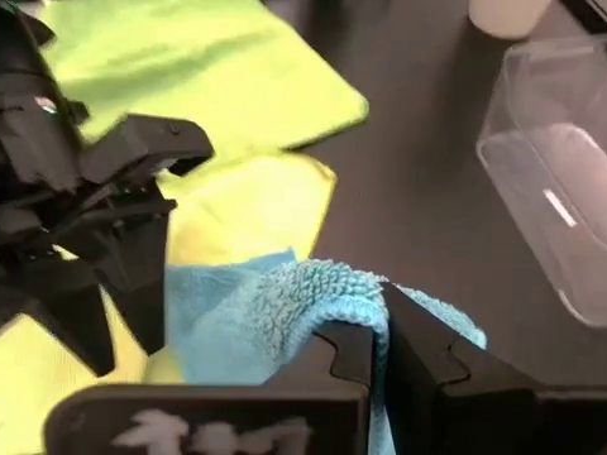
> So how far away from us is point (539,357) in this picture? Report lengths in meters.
0.320
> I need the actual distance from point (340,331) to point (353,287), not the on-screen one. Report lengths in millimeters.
21
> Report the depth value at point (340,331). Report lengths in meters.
0.075
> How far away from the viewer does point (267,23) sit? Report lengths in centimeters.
53.0
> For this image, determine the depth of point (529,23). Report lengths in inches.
20.7
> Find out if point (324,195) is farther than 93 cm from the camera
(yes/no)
No.
